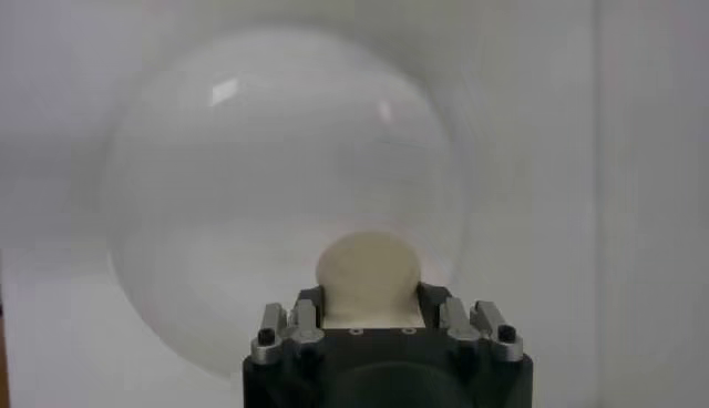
Q1. Farther one, the bun seen at (368, 272) or pixel (390, 204)?
A1. pixel (390, 204)

Q2. The bun seen at (368, 272) to pixel (509, 166), how far in centimetres? Digits only.
A2. 25.0

Q3. What depth does the camera see pixel (135, 63) at in centimetres? Digits only.
A3. 31.1

